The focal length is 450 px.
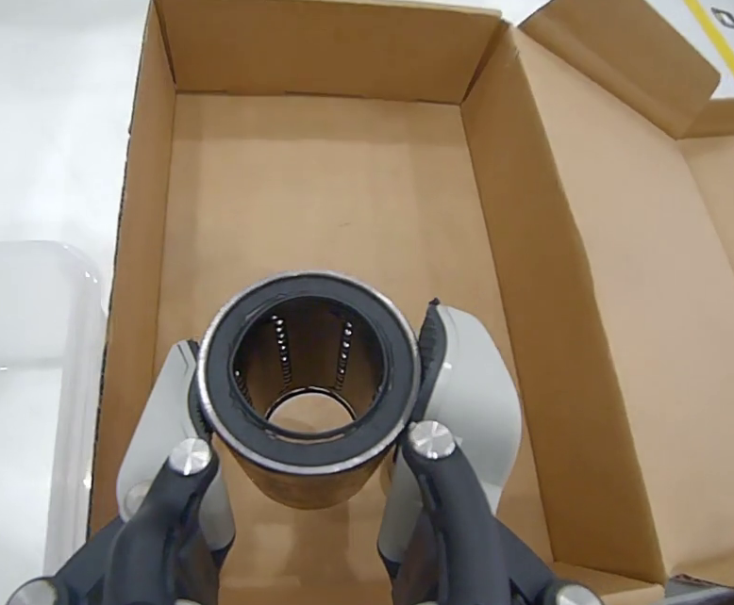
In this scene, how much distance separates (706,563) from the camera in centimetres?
17.9

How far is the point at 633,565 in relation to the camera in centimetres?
17.7

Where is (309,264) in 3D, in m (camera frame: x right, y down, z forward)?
(-0.036, -0.022, 0.270)

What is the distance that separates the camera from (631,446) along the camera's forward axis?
0.188m

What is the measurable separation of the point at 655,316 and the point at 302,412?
18.7 cm

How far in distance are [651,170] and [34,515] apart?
42.4cm

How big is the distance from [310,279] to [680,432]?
19.5 centimetres

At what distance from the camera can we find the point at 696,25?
1.701 meters

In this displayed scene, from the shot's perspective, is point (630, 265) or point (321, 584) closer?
point (321, 584)

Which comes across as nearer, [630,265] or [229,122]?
[630,265]

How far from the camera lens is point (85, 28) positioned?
0.325m

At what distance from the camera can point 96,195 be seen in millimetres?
270

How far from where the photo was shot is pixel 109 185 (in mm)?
275

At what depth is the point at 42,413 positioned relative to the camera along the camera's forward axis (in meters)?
0.210

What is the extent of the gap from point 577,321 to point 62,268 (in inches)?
8.71

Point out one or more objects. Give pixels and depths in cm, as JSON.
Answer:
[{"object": "bearing sleeve", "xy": [314, 447], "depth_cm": 9.5}]

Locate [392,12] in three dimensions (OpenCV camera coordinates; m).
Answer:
(0.015, -0.175, 0.284)

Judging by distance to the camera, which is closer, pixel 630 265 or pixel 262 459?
pixel 262 459
